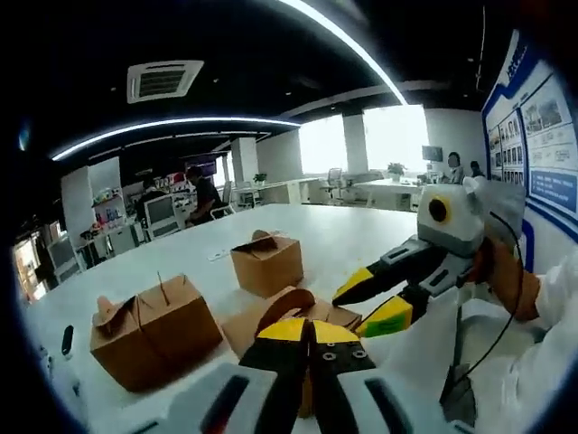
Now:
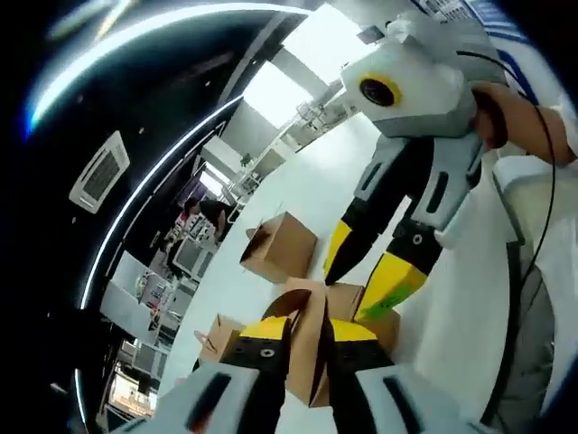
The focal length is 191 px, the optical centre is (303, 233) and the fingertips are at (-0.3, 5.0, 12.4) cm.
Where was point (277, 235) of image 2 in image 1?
[282, 252]
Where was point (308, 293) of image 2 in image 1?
[313, 303]
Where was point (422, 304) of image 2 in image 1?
[381, 352]
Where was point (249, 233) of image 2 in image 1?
[258, 234]
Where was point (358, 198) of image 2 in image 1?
[383, 261]
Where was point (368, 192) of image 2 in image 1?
[393, 260]
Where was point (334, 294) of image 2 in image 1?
[334, 312]
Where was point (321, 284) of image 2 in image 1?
[325, 302]
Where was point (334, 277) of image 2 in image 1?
[340, 301]
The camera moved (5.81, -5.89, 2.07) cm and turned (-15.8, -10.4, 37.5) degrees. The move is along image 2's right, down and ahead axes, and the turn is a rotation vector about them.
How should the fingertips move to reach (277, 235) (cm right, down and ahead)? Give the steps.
In image 1: (282, 252)
Lens distortion: small
Corrected for the turn = (282, 252) rotated by (15.8, 10.4, -37.5) degrees = (314, 200)
Parallax in x = 314 − 277 = 37 px
Pixels from centre = 314 − 303 = 11 px
Depth = (focal length × move right − pixels from centre × move ahead) / parallax = (191 × 5.81 − 11 × 2.07) / 37 = (1109.71 − 22.77) / 37 = 1086.94 / 37 = 29.4 cm
Right of the camera = (x − centre x) × depth / focal length = (277 − 303) × 29.4 / 191 = -4.0 cm
Down from the camera = (y − centre y) × depth / focal length = (235 − 233) × 29.4 / 191 = 0.3 cm
Offset = (right, down, depth) − fingertips = (-4.0, 0.3, 29.4) − (-0.3, 5.0, 12.4) = (-3.7, -4.7, 17.0) cm
Is that point where the fingertips would close? no
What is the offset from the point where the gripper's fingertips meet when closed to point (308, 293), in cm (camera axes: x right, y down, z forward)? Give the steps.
In image 1: (313, 303)
Lens distortion: small
Corrected for the turn = (313, 303) rotated by (15.8, 10.4, -37.5) degrees = (369, 222)
Parallax in y = 222 − 293 = -71 px
Pixels from centre = 222 − 233 = -11 px
Depth = (focal length × move down − pixels from centre × move ahead) / parallax = (191 × (-5.89) − (-11) × 2.07) / (-71) = (-1124.99 − (-22.77)) / (-71) = -1102.22 / (-71) = 15.5 cm
Right of the camera ≈ 0.5 cm
Down from the camera ≈ 5.0 cm
Offset = (right, down, depth) − fingertips = (0.5, 5.0, 15.5) − (-0.3, 5.0, 12.4) = (0.8, 0.0, 3.1) cm
Is that point where the fingertips would close? no
